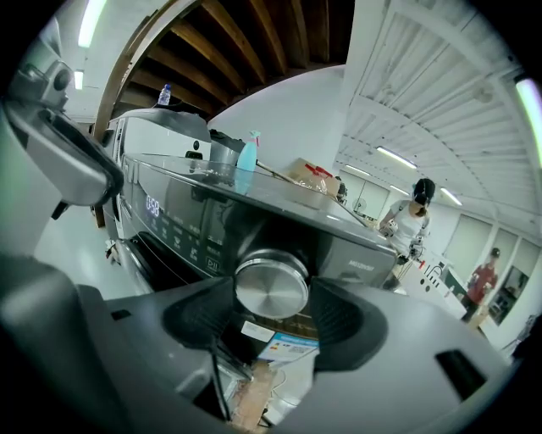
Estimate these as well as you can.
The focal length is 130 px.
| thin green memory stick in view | No. |
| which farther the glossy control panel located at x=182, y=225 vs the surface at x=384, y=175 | The surface at x=384, y=175. |
